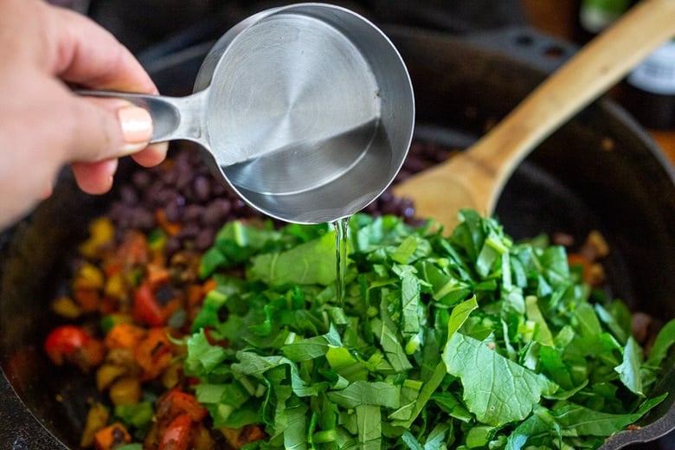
- Which one is farther, camera-wise: the measuring cup handle at (166, 114) or pixel (14, 89)?
- The measuring cup handle at (166, 114)
- How far away does pixel (388, 304) sit from the point where this was shot?
- 41.0 centimeters
- Where along the depth axis is pixel (304, 52), counting from the camera?
- 40.1 centimeters
- What is the depth value of pixel (305, 369)?
- 40.1 centimeters
- How distant is the measuring cup handle at (166, 114) from pixel (305, 369)?
- 10.9 centimeters
